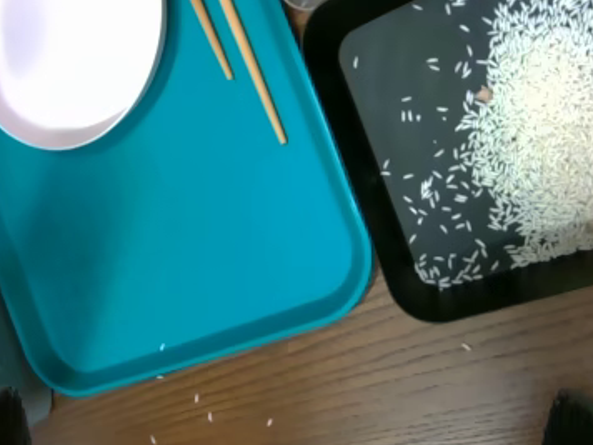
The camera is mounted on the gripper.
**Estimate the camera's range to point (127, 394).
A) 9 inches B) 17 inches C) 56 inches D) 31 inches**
B

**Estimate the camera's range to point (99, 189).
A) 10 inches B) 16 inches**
B

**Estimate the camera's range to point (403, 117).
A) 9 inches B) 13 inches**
B

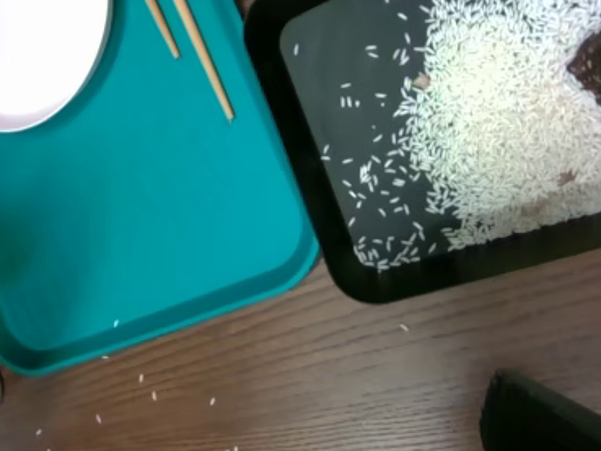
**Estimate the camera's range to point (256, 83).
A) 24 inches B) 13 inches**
B

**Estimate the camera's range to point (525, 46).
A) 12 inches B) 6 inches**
A

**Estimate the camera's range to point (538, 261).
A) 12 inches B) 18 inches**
A

